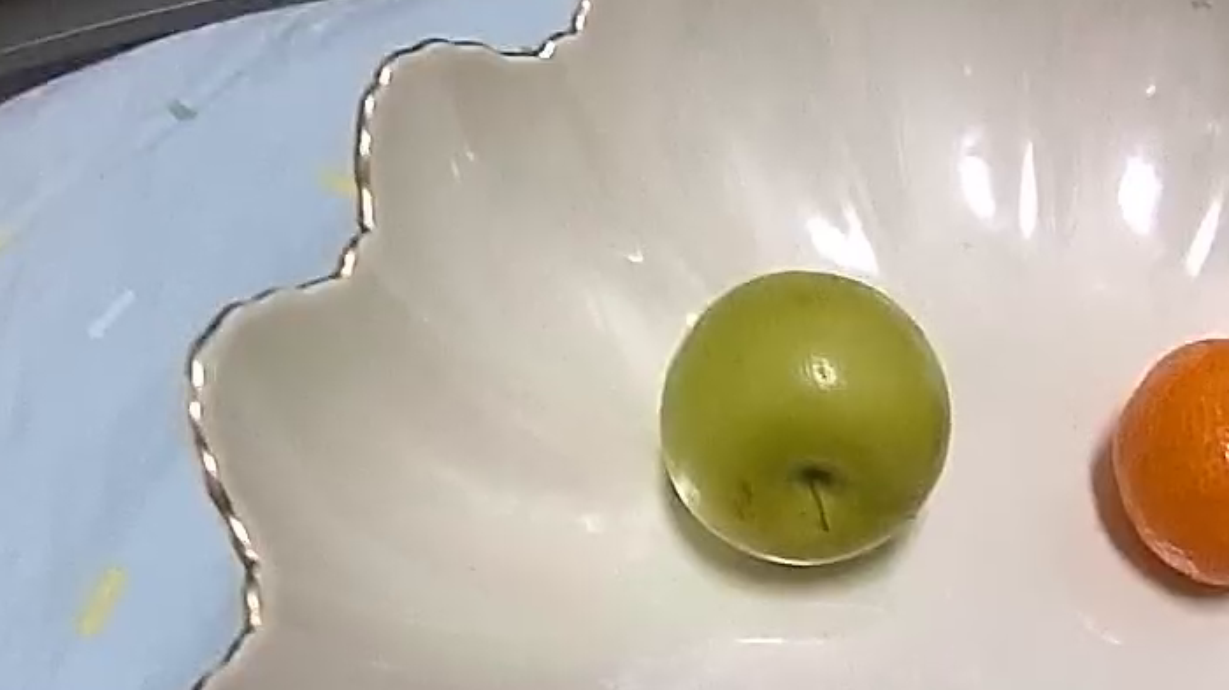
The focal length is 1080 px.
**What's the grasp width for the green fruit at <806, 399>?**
The span of the green fruit at <806, 399> from edge to edge is 4.7 cm.

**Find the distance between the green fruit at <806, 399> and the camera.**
The range from the camera to the green fruit at <806, 399> is 16.3 cm.

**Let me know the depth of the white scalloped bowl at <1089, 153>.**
From the lens, the white scalloped bowl at <1089, 153> is about 22.1 cm away.

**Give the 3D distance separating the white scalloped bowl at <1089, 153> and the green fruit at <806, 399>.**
The white scalloped bowl at <1089, 153> and the green fruit at <806, 399> sit about 11.2 cm from each other.

